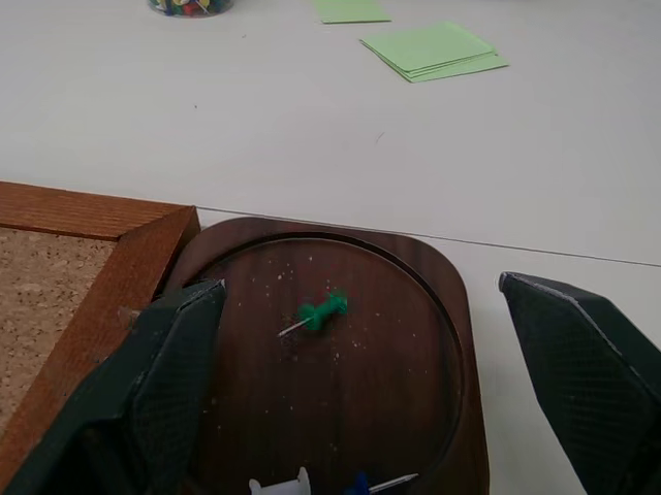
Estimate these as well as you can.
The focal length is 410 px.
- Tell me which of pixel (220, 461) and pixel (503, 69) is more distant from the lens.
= pixel (503, 69)
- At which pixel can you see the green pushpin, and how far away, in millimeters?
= (321, 312), 122mm
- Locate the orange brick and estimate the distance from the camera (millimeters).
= Can't see any orange brick.
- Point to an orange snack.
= Not visible.
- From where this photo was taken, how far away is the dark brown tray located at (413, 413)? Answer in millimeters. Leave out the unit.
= 105
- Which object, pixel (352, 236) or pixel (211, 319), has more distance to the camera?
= pixel (352, 236)
